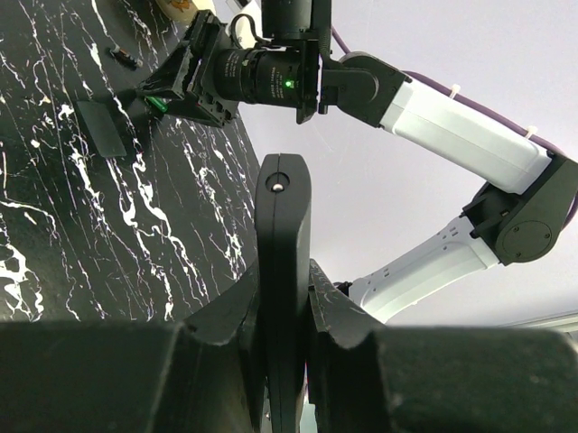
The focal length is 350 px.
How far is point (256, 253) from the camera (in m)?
0.599
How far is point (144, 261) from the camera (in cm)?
34.7
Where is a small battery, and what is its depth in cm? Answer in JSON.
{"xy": [117, 51], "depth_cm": 40.5}
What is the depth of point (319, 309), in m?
0.090
